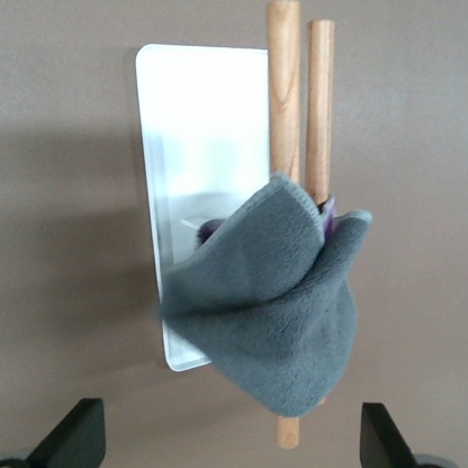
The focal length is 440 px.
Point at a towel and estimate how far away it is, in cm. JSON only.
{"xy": [262, 299], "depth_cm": 22.8}
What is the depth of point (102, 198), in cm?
30.0
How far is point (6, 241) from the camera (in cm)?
27.8
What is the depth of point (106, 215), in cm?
30.4
